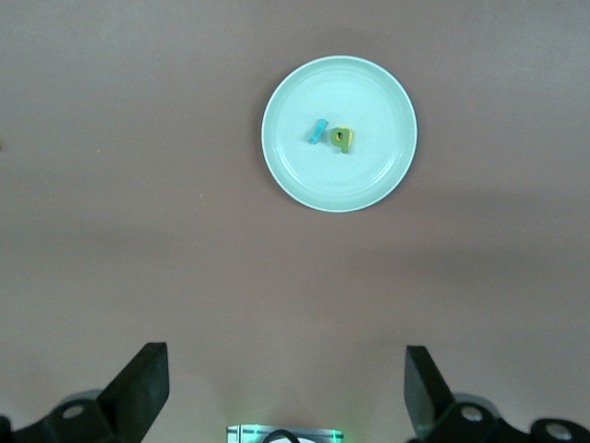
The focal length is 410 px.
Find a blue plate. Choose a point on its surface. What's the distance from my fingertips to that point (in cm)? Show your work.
Where the fingertips would meet: pixel (290, 354), depth ≈ 16.4 cm
Blue plate: pixel (348, 91), depth ≈ 51.8 cm
Ahead = object depth − fingertip depth = 51.8 − 16.4 = 35.4 cm
Right of the fingertips ≈ 5.1 cm
Down from the fingertips ≈ -20.9 cm
Total distance = √(ahead² + right² + down²) = √(35.4² + 5.1² + (-20.9)²) = 41.4 cm
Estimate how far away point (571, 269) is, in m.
0.60
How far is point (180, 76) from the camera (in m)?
0.52
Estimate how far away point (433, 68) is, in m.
0.52
